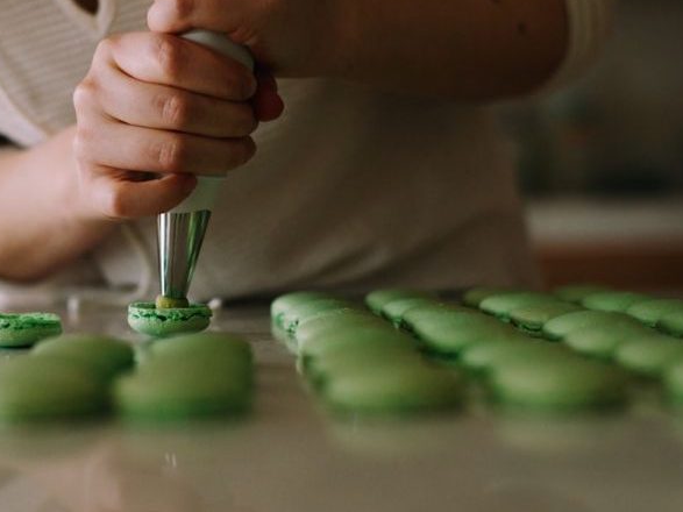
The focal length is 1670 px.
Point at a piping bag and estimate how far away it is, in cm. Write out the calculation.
Pixel: (196, 205)
Endpoints: (170, 305), (223, 35)
Size in pixels = √((223 - 170)² + (305 - 35)²) = 275 px
Actual size ≈ 12.8 cm
Depth = focal length · actual size / size in pixels = 1670 · 12.8 / 275 = 77.7 cm
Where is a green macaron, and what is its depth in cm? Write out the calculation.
Pixel: (392, 390)
Endpoints: (321, 395), (463, 386)
Size in pixels = √((463 - 321)² + (395 - 386)²) = 142 px
Actual size ≈ 5.1 cm
Depth = focal length · actual size / size in pixels = 1670 · 5.1 / 142 = 60.0 cm
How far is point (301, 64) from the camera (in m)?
0.793
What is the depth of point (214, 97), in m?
0.747
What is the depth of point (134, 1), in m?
0.897
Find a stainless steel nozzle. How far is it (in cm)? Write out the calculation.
Pixel: (179, 249)
Endpoints: (170, 297), (187, 212)
Size in pixels = √((187 - 170)² + (297 - 212)²) = 87 px
Actual size ≈ 4.0 cm
Depth = focal length · actual size / size in pixels = 1670 · 4.0 / 87 = 76.8 cm
